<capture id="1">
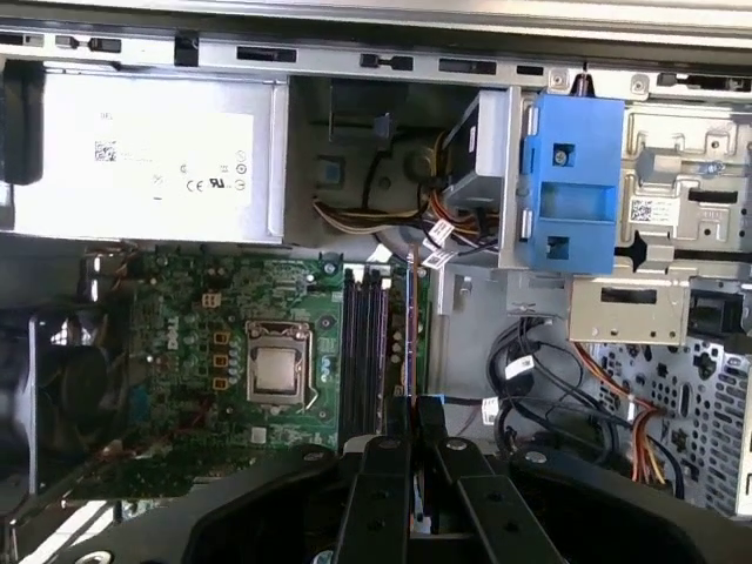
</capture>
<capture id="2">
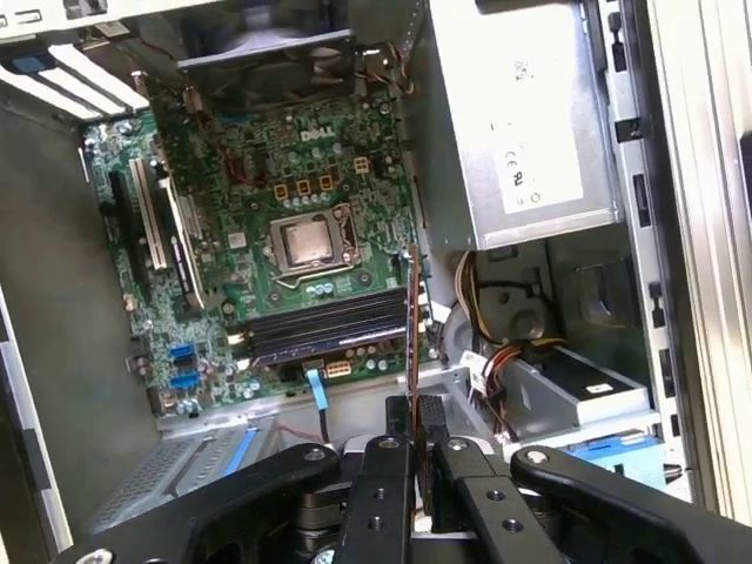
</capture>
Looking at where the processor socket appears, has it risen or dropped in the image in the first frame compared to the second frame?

dropped

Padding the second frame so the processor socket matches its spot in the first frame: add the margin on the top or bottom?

top

